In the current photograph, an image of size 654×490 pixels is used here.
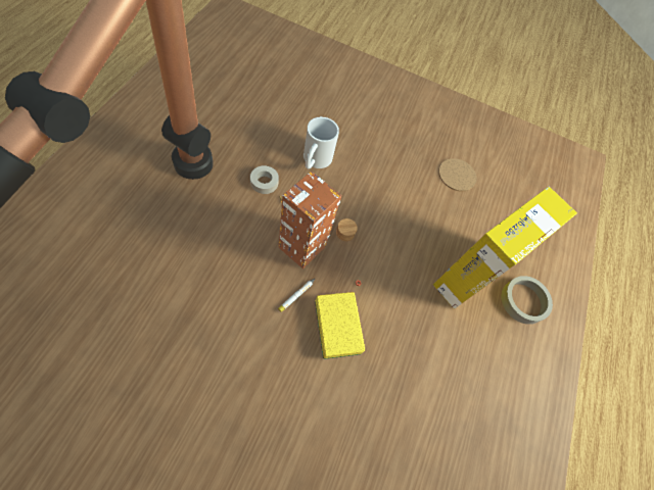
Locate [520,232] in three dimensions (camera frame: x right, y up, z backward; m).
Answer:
(0.301, 0.020, -0.637)

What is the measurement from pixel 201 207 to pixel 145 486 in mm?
486

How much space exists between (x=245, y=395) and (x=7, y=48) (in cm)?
202.5

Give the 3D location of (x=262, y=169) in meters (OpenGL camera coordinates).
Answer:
(-0.137, 0.158, -0.864)

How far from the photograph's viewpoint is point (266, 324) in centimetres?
73.9

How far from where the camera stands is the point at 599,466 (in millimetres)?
1365

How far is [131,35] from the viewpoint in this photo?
1.941m

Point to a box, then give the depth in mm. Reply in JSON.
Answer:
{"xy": [504, 246], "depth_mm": 621}

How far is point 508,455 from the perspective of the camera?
2.287 ft

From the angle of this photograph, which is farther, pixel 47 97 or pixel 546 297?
pixel 546 297

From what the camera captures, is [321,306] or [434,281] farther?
[434,281]

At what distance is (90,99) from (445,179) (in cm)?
157.5

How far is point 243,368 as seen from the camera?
2.296ft

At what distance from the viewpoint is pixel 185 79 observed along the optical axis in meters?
0.656

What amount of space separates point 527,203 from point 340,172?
39.8 cm

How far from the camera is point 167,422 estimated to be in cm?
64.7

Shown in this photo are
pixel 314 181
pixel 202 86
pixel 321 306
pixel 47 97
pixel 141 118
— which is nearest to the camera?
pixel 47 97

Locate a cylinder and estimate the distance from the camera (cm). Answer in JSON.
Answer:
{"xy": [346, 230], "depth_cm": 82.1}

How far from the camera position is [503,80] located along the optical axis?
85.82 inches

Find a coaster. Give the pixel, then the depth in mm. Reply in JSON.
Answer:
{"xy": [457, 175], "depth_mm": 954}
